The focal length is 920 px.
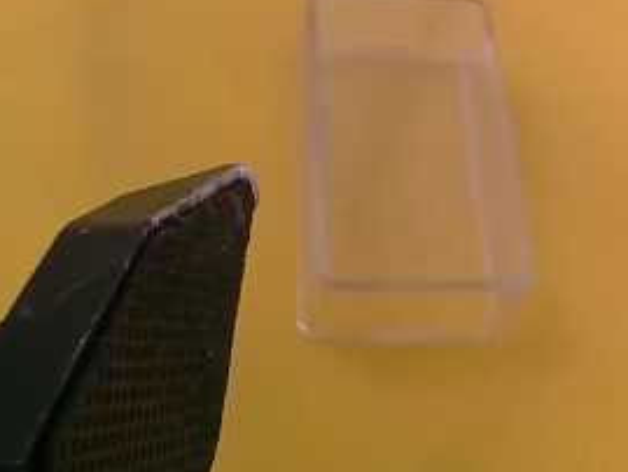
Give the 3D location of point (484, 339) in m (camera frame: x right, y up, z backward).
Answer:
(0.028, -0.017, -0.149)

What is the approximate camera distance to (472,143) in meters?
0.169

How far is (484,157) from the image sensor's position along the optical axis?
6.60 inches

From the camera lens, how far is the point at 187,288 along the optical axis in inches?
3.38

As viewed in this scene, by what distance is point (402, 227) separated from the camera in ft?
0.516

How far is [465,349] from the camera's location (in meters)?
0.148

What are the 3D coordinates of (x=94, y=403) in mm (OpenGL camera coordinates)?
(-15, -11, -68)

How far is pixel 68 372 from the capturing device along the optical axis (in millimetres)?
67

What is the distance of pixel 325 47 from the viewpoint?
0.584 feet

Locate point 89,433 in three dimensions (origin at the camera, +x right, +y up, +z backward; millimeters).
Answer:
(-15, -13, -68)

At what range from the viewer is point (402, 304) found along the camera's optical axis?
15.0 centimetres

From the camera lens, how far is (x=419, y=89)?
174 mm
